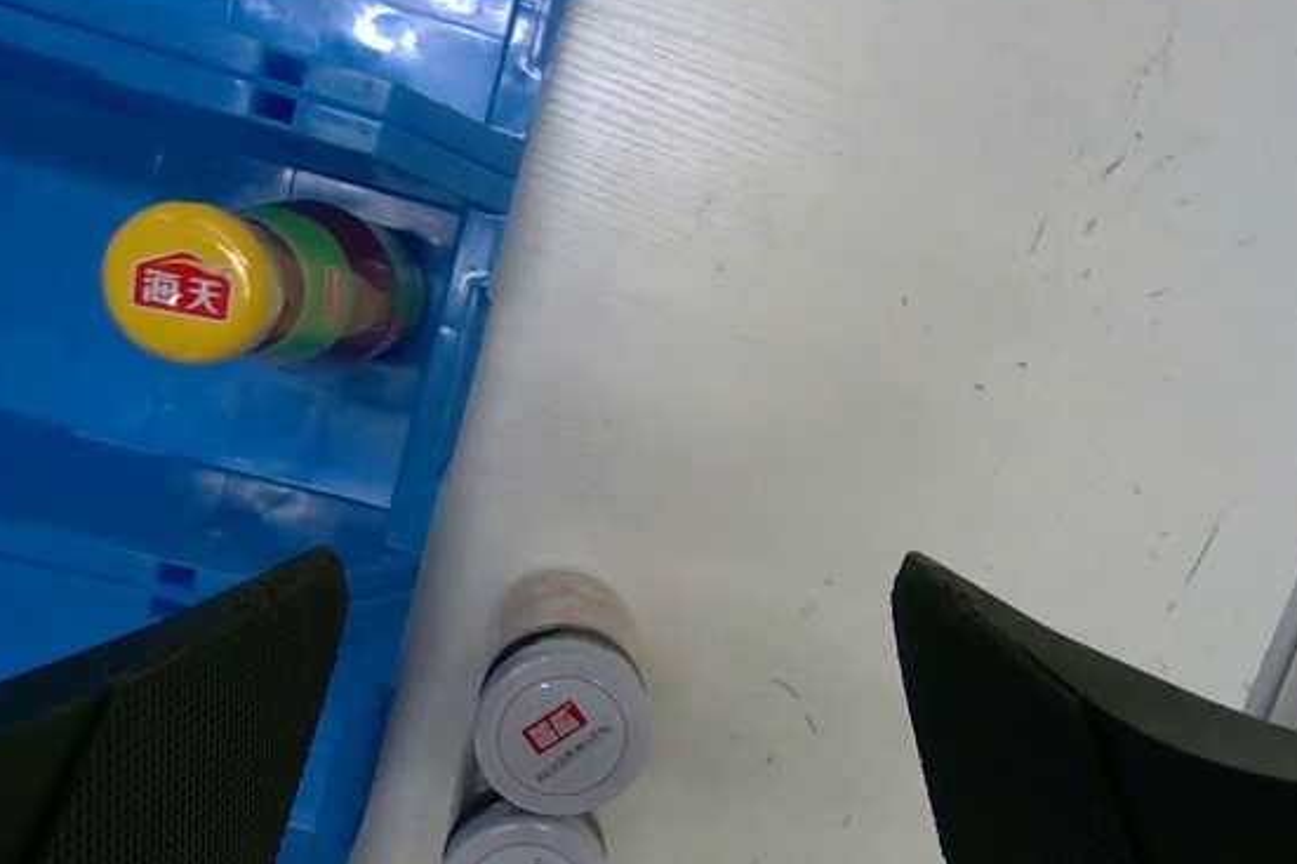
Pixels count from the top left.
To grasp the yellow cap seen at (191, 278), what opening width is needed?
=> Around 33 millimeters, I'd say.
